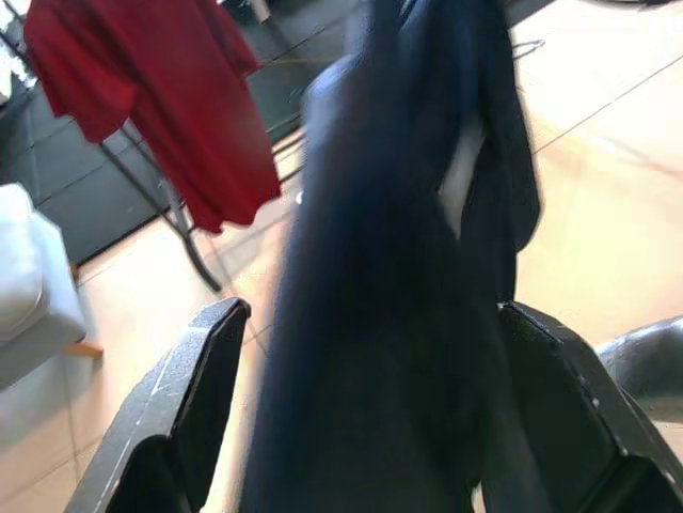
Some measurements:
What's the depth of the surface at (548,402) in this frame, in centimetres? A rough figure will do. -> 8
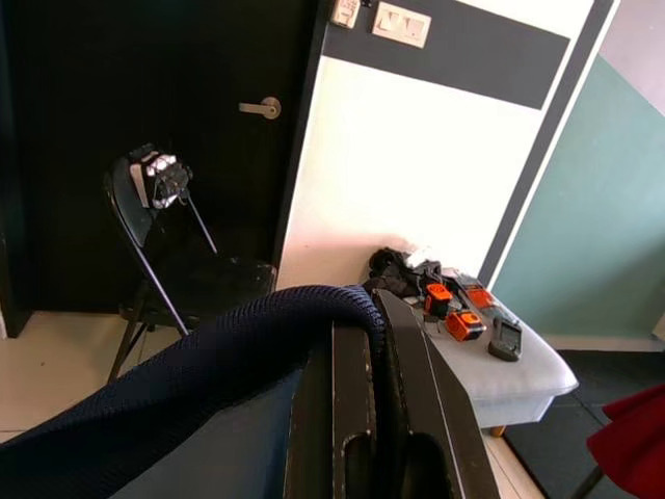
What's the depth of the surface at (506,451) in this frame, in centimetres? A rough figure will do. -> 127
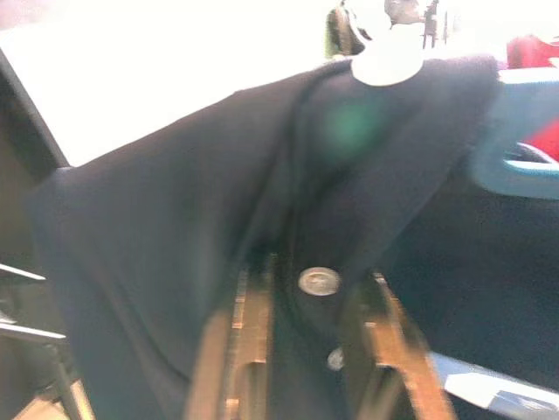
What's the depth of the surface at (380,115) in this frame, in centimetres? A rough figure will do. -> 7
